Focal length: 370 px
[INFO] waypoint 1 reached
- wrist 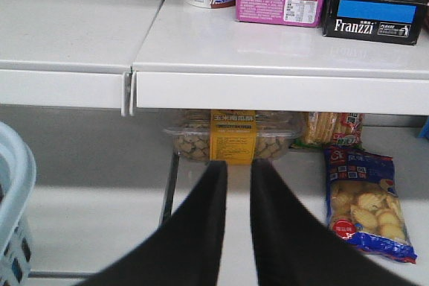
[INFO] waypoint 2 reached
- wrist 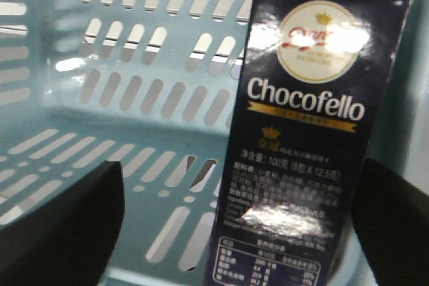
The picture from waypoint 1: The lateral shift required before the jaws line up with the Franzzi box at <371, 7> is 121 millimeters to the right.
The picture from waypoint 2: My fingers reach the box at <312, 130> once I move 21 millimeters to the right, 25 millimeters up and 8 millimeters back.
